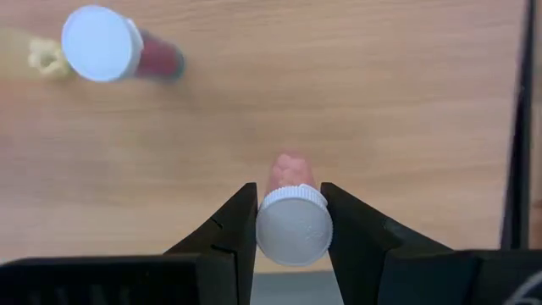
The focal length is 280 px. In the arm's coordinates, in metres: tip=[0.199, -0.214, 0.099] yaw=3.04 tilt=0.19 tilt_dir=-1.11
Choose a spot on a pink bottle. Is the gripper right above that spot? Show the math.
Pink bottle: at (292, 222)
Spot straight below the gripper: (297, 200)
Offset right in the picture ~ -0.002 m
Offset up in the picture ~ -0.001 m
Picture right, in the arm's axes = (cos(yaw), sin(yaw)) = (cos(3.04), sin(3.04)) = (-0.995, 0.101)
Picture up, in the arm's axes = (-sin(yaw), cos(yaw)) = (-0.101, -0.995)
Move = offset right * picture right + offset up * picture up = -0.002 * (-0.995, 0.101) + (-0.001) * (-0.101, -0.995) = (0.002, 0.001) m
Target = tip + move = (0.199, -0.214) + (0.002, 0.001) = (0.201, -0.213) m
Length of the move = sqrt(0.002**2 + 0.001**2) = 0.002 m
Lined up (within 0.02 m)? 0.002 < 0.02, so yes
